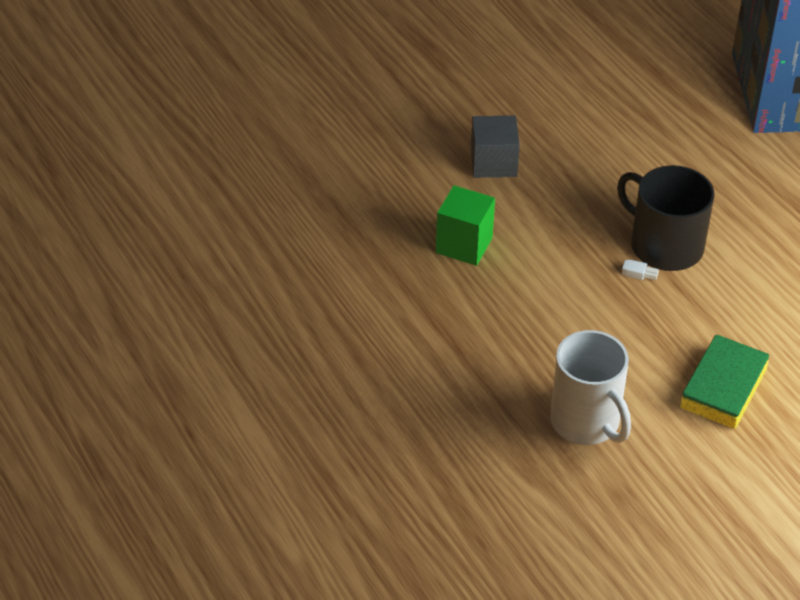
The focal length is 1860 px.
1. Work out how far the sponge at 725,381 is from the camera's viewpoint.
6.7 ft
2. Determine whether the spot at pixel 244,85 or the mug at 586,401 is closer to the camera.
The mug at 586,401
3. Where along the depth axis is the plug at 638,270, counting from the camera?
7.1 ft
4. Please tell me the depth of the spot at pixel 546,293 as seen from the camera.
7.1 ft
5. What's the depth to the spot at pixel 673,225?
7.0 ft
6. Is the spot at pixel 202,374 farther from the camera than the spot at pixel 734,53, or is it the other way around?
The spot at pixel 734,53
